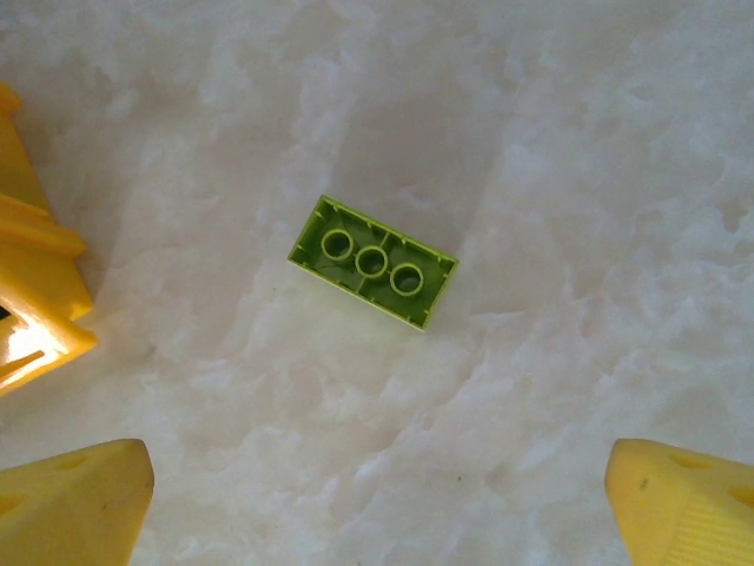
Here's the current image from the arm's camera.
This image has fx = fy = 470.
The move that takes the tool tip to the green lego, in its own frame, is 0.6 cm to the left, 0.1 cm up and 10.8 cm forward.
